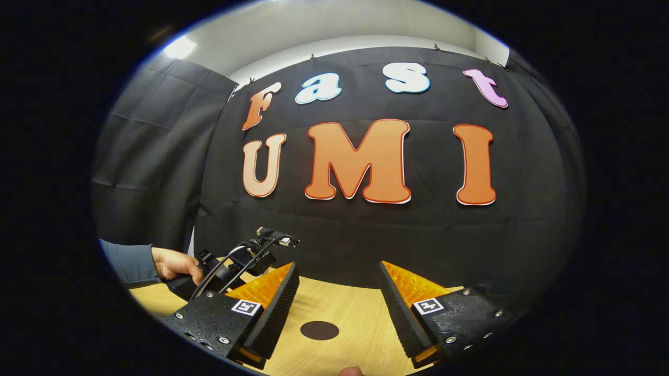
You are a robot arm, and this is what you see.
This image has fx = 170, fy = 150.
What's the length of the vector from the spot at (218, 209) to the spot at (285, 215) (millimeters)? Number only.
489
What's the length of the vector from the spot at (448, 102) to the spot at (443, 112) (millimeters)? Number only.
62
What's the length of the vector from the spot at (360, 285) to the spot at (326, 259) (millimeters)? Number only.
175
which of the spot at (285, 215) and the spot at (443, 112) does the camera see from farther away
spot at (285, 215)
Determine whether the spot at (380, 215) is located at a distance greater than 300 mm from the camera.
Yes.
Which is nearest the camera out of the spot at (218, 209) and the spot at (326, 259)?
spot at (326, 259)
